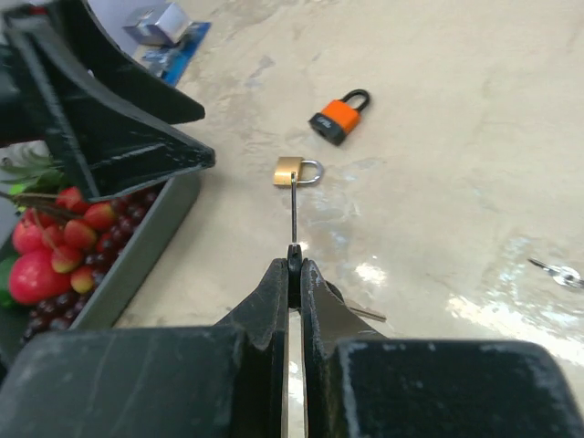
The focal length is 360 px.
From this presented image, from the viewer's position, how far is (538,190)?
306 millimetres

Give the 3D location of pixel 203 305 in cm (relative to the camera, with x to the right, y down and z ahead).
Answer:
(-11.0, 9.3, 41.5)

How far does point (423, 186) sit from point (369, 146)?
80mm

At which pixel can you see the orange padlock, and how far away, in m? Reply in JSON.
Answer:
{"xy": [339, 117], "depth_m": 0.400}

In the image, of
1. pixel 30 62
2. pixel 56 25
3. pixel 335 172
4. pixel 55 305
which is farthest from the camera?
pixel 55 305

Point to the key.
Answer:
[293, 213]

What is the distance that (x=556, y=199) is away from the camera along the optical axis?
29.8 centimetres

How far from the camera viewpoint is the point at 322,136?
0.416 metres

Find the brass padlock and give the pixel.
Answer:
[297, 171]

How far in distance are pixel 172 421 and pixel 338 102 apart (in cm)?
41.4

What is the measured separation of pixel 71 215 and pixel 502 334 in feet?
1.680

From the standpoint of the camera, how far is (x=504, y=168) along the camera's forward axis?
32.5 cm

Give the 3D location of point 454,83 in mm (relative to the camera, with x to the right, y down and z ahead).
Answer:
(165, -149, 377)

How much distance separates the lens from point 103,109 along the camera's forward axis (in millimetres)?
198

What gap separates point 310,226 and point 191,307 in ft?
0.564

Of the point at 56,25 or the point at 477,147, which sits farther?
the point at 477,147

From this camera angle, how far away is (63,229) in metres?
0.479

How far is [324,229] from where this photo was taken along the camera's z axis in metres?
0.382

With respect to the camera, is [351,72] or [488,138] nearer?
[488,138]

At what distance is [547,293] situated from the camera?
0.911 feet
